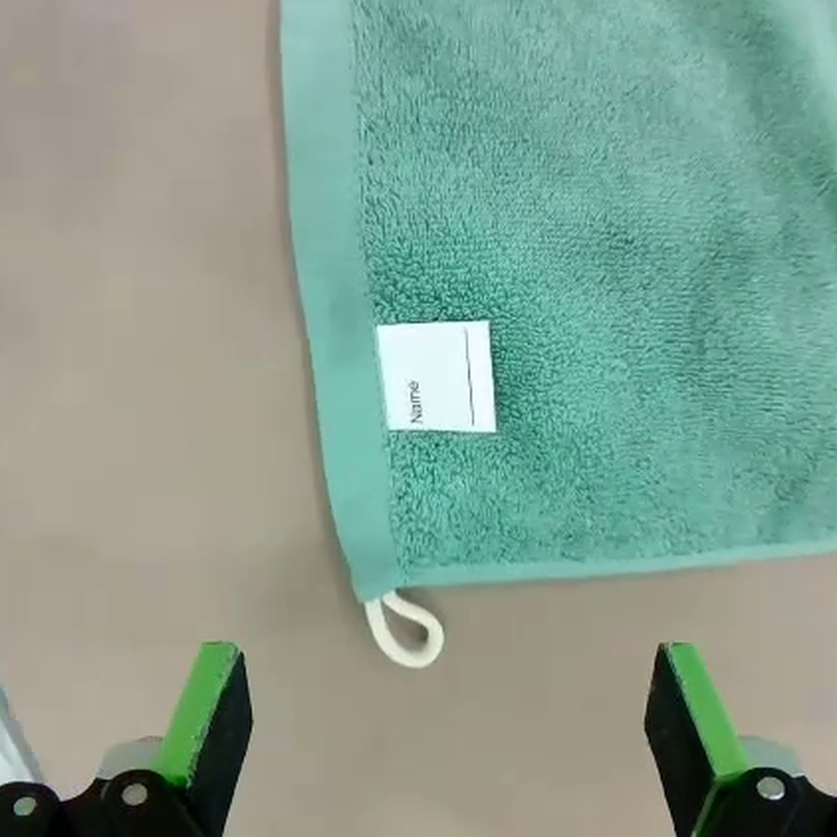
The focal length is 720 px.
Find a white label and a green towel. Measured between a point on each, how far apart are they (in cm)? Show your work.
White label: pixel (435, 373), depth ≈ 19.8 cm
Green towel: pixel (679, 229), depth ≈ 18.3 cm
Gap in the image plane ≈ 7.8 cm
Depth gap = 19.8 - 18.3 = 1.5 cm
Total distance = √(gap in the image plane² + depth gap²) = √(7.8² + 1.5²) = 7.9 cm
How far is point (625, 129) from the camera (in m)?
0.17
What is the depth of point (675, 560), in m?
0.23
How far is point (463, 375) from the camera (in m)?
0.20
